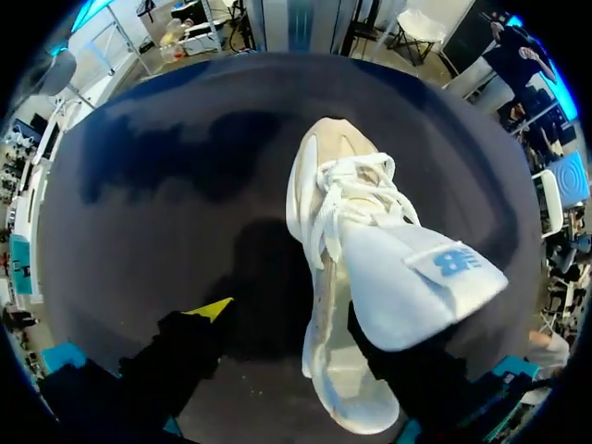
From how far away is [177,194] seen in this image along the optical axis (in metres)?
0.209

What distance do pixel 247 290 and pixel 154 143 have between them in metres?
0.251

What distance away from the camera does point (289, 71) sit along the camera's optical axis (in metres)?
0.237

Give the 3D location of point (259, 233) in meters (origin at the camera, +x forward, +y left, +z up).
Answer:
(0.204, 0.036, -0.007)

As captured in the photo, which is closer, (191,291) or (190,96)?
(191,291)

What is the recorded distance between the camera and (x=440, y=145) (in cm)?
22.7

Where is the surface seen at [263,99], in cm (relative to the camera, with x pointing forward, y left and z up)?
(22.8, 4.2, 17.6)

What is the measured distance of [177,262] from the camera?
0.199m

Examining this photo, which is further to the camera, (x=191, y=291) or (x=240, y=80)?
(x=240, y=80)

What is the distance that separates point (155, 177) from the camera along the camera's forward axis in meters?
0.212

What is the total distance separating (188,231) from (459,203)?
37.3 centimetres

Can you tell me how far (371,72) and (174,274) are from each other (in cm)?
43.1

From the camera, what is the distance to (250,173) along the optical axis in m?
0.213

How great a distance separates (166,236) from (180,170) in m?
0.085

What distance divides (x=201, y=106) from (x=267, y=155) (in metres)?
0.144

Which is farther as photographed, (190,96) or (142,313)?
(190,96)

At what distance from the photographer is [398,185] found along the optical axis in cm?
21.4

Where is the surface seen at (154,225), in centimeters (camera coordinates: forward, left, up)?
(20.4, 17.8, 0.2)

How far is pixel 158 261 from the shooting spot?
198mm

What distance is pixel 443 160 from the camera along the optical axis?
22.3 centimetres

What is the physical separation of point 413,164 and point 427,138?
0.070 metres
